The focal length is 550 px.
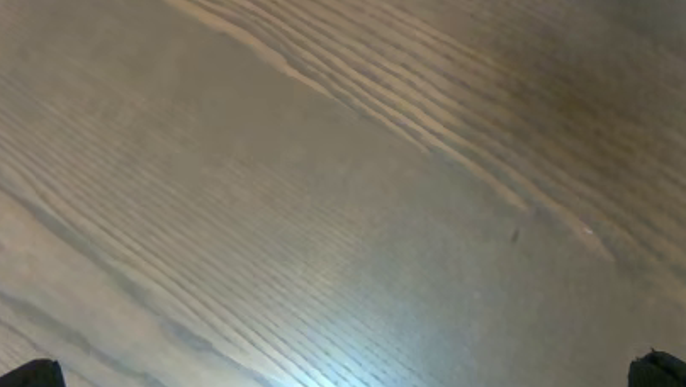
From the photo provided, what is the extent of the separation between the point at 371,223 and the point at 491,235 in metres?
0.081

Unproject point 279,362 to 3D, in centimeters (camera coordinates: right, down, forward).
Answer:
(-4.3, 11.4, 37.6)

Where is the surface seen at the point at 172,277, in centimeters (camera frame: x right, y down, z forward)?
(-12.1, 6.0, 39.8)

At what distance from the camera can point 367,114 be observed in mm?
389

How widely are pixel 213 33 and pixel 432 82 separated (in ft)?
0.558

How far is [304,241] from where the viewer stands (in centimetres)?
38.4

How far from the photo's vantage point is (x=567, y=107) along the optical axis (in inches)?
14.36

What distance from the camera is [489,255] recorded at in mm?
361

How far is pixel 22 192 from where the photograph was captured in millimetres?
429

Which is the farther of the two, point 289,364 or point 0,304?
point 0,304

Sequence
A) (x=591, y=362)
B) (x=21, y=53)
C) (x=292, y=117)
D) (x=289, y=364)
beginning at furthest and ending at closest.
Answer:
1. (x=21, y=53)
2. (x=292, y=117)
3. (x=289, y=364)
4. (x=591, y=362)

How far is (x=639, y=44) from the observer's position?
362 mm

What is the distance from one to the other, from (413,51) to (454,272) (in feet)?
0.515

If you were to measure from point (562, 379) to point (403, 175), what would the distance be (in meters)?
0.166

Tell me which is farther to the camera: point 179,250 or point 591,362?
point 179,250

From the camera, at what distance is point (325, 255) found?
1.248ft

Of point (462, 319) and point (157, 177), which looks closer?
point (462, 319)

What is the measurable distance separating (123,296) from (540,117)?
12.57 inches

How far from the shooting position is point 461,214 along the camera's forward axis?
36.8cm

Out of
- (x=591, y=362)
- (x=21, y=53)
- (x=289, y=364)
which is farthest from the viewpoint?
(x=21, y=53)

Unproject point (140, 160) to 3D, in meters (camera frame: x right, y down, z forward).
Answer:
(-0.150, -0.025, 0.415)

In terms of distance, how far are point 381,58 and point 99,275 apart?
0.847 ft

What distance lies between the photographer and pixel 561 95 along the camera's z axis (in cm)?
36.7
